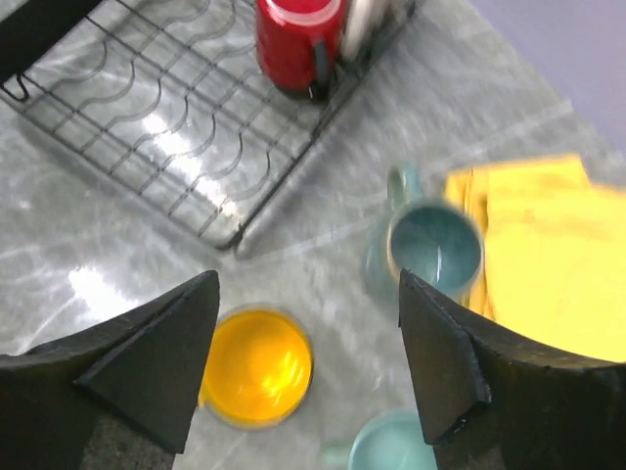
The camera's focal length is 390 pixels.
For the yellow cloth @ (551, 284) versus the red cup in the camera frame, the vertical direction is down.
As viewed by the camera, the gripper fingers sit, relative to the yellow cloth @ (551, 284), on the left.
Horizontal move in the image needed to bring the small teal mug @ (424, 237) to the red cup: left.
